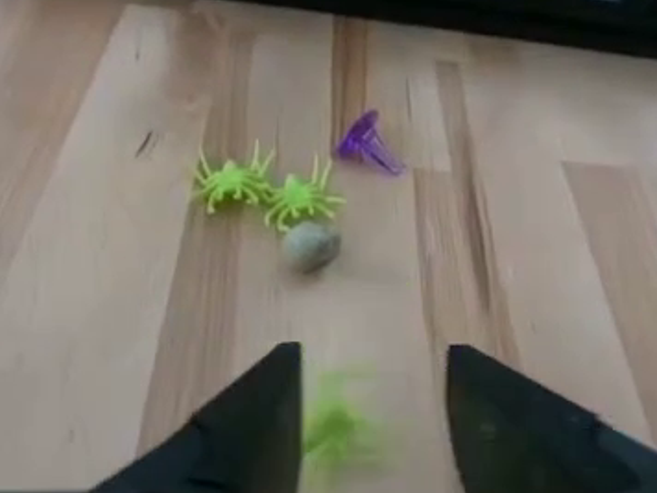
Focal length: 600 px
Alignment to the blurred yellow-green trinket at (336, 427), two components please: lateral and vertical. Round it.
Jog 1 cm left and 3 cm down.
From this vantage point, how far off is the blurred yellow-green trinket at (336, 427)? Round it.
Approximately 15 cm.
